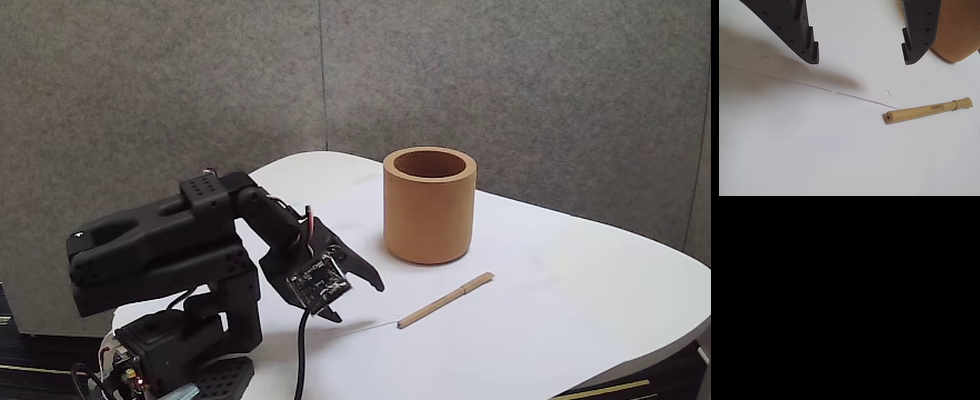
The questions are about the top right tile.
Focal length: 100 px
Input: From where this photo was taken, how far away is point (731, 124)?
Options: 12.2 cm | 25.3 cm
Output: 12.2 cm
